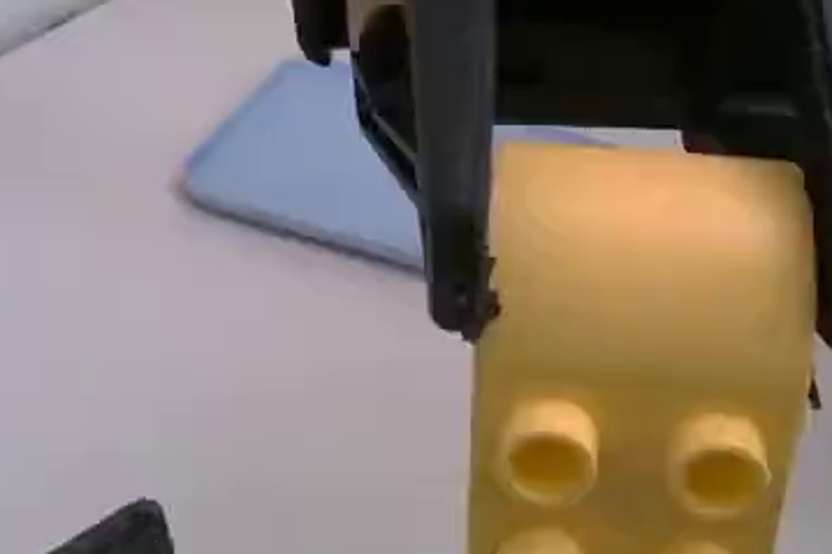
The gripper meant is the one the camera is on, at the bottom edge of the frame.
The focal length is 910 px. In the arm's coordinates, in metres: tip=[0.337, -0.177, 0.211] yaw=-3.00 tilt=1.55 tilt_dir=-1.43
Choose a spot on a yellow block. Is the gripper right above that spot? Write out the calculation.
Yellow block: at (643, 325)
Spot straight below the gripper: (550, 545)
Offset right in the image ≈ 0.002 m
Offset up in the image ≈ 0.001 m
Image right, in the arm's axes = (cos(yaw), sin(yaw)) = (cos(-3.00), sin(-3.00)) = (-0.990, -0.141)
Image up, in the arm's axes = (-sin(yaw), cos(yaw)) = (0.141, -0.990)
Move = offset right × image right + offset up × image up = 0.002 × (-0.990, -0.141) + 0.001 × (0.141, -0.990) = (-0.002, -0.001) m
New position = tip + move = (0.337, -0.177) + (-0.002, -0.001) = (0.335, -0.178) m
Length of the move = √((-0.002)² + (-0.001)²) = 0.002 m
Lined up (within 0.02 m)? 0.002 < 0.02, so yes
